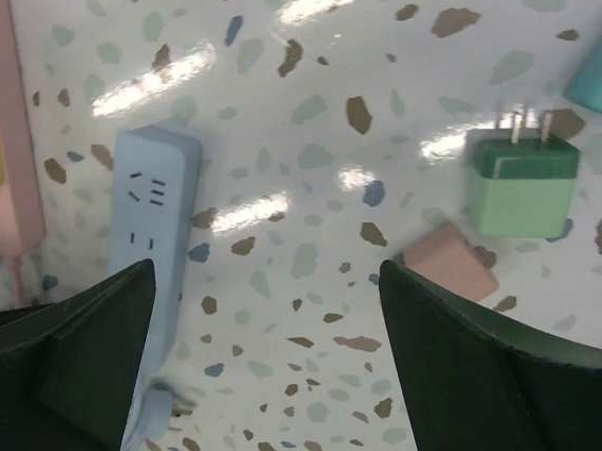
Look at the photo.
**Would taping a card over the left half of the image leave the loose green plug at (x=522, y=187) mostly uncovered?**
Yes.

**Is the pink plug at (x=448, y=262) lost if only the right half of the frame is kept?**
No.

